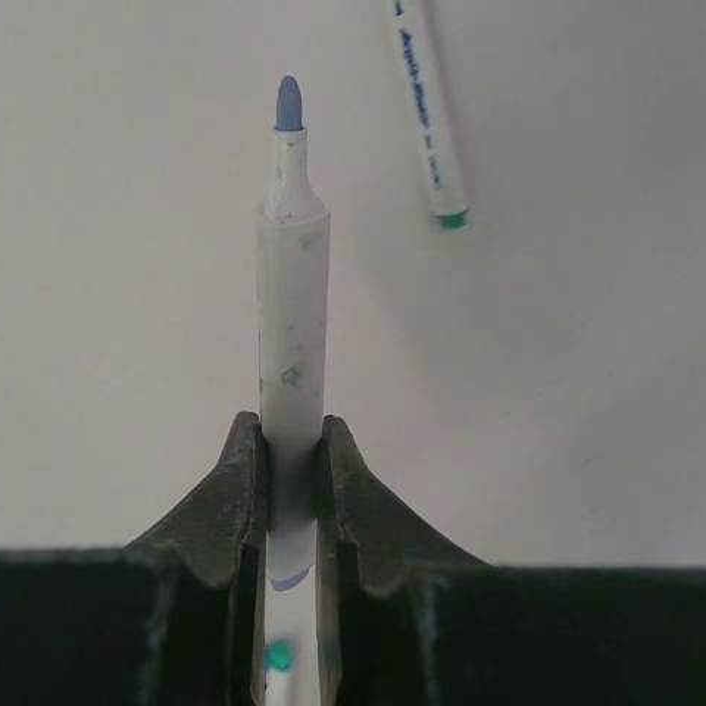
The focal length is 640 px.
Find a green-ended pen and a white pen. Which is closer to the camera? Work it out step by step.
Green-ended pen: at (430, 125), depth ≈ 22.9 cm
White pen: at (294, 316), depth ≈ 10.5 cm
Compare the depths: 10.5 < 22.9
Closer: white pen
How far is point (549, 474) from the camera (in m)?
0.314
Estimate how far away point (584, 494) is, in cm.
32.7
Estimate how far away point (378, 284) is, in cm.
24.8
